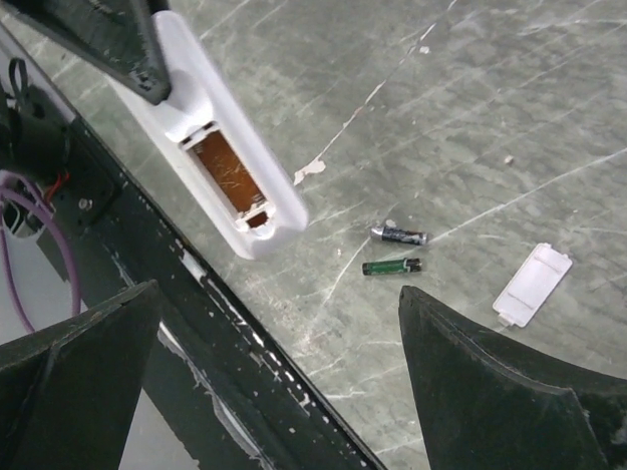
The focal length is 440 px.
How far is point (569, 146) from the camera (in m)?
0.30
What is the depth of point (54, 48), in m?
0.51
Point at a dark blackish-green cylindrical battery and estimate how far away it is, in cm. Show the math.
Location: (402, 266)
Edges: (362, 268), (420, 265)
Size in pixels = sqrt((420 - 362)^2 + (268 - 265)^2) = 58 px
Actual size ≈ 4.3 cm
Depth = focal length * actual size / size in pixels = 440 * 4.3 / 58 = 32.6 cm
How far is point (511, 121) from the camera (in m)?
0.31
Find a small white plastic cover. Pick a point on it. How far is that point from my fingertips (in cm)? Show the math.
Where the fingertips would meet: pixel (276, 293), depth ≈ 14.9 cm
Small white plastic cover: pixel (547, 265), depth ≈ 29.2 cm
Ahead = object depth - fingertip depth = 29.2 - 14.9 = 14.3 cm
Right of the fingertips ≈ 17.7 cm
Down from the fingertips ≈ -0.1 cm
Distance = sqrt(ahead^2 + right^2 + down^2) = sqrt(14.3^2 + 17.7^2 + (-0.1)^2) = 22.8 cm
